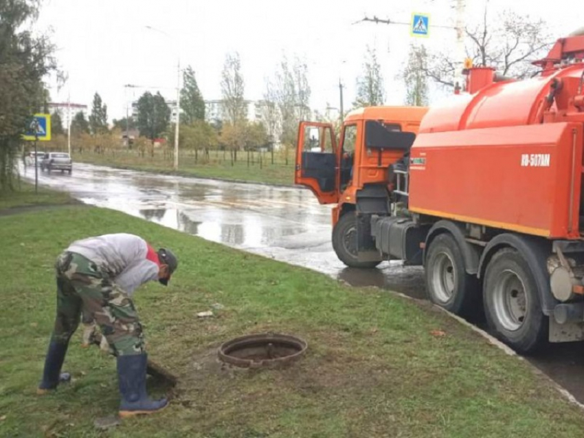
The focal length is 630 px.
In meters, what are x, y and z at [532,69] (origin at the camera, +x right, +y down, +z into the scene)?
(9.83, -6.13, 25.81)

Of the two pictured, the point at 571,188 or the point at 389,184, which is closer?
the point at 571,188

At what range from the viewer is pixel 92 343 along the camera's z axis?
430cm

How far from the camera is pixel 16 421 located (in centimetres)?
415

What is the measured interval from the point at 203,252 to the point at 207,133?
150 feet

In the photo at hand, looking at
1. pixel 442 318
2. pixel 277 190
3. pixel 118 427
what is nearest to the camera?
pixel 118 427

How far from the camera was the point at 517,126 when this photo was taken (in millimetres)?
6371

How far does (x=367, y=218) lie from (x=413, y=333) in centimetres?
453

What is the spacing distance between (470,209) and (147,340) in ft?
12.0

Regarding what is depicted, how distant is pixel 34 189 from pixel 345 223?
18367 millimetres

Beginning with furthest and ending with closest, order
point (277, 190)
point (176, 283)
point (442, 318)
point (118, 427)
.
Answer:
point (277, 190)
point (176, 283)
point (442, 318)
point (118, 427)

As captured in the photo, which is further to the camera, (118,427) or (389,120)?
(389,120)

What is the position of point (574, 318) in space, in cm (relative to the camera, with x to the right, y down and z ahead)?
(248, 87, 555)

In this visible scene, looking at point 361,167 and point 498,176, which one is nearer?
point 498,176

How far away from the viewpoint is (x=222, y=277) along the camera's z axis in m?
8.83

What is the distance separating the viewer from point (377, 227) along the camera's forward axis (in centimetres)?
1010

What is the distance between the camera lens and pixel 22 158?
2516cm

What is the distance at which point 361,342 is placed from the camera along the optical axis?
5.78m

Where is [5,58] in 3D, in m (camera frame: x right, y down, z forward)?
(-9.17, -5.15, 20.20)

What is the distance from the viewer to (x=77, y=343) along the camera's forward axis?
5832 millimetres

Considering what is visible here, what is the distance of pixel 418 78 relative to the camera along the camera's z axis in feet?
97.1

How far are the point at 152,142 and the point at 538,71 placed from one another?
61921 mm

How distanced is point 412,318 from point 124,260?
3.66m
